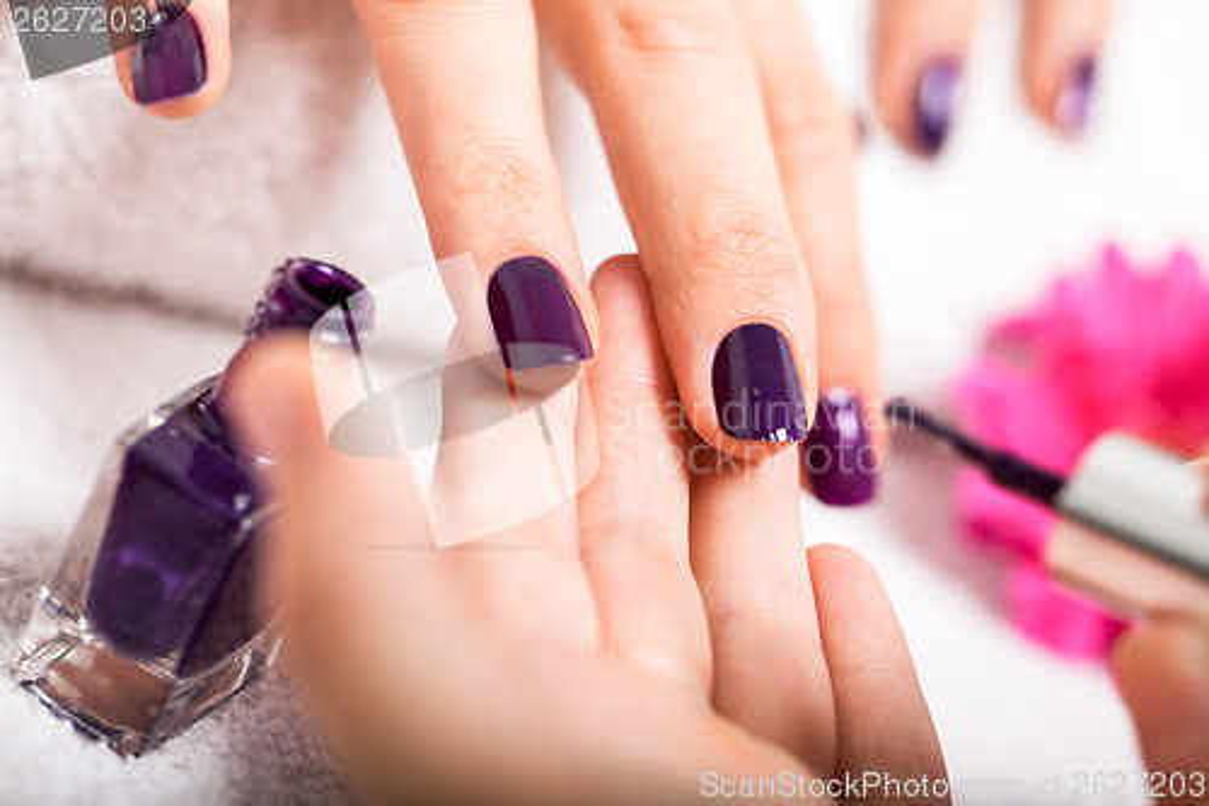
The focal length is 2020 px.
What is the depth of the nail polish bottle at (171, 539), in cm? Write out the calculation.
Edge pixels: (333, 264), (96, 738)
Actual span ≈ 6.1 cm
Apparent span = √((333 − 96)² + (738 − 264)²) = 530 px
Distance from the camera = focal length × actual span ÷ apparent span = 2020 × 6.1 ÷ 530 = 23.2 cm
